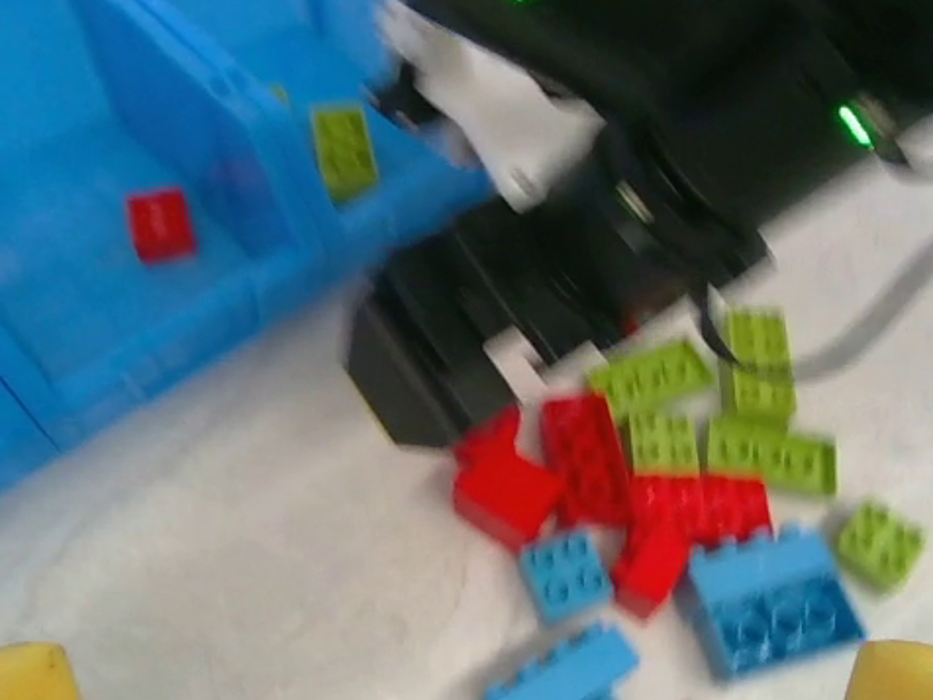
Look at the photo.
Would a leftward swipe starting at the lime green lego located at (794, 463), as seen by the camera, head toward the light blue brick located at (581, 665)?
Yes.
Sweeping your eyes left to right across the picture, which one do you see second, the lime green lego located at (794, 463) or the light blue brick located at (581, 665)?
The lime green lego.
